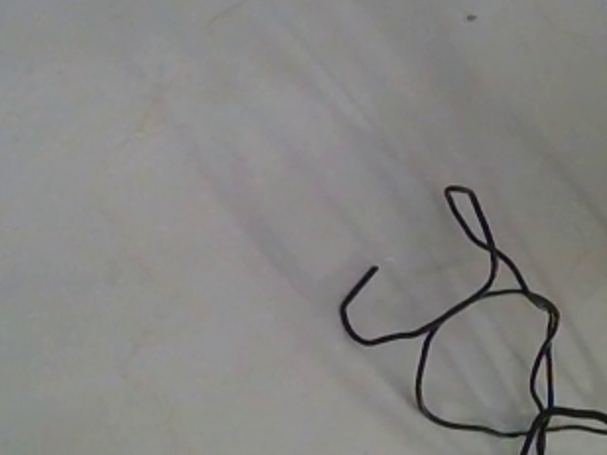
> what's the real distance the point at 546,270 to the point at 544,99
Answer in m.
Approximately 0.063 m
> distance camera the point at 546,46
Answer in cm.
Approximately 28.4 cm
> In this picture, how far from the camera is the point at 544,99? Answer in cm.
Approximately 28.0 cm
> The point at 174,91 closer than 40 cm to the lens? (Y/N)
Y
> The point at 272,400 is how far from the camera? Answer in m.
Approximately 0.216 m
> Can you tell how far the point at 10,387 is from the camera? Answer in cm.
Approximately 18.7 cm
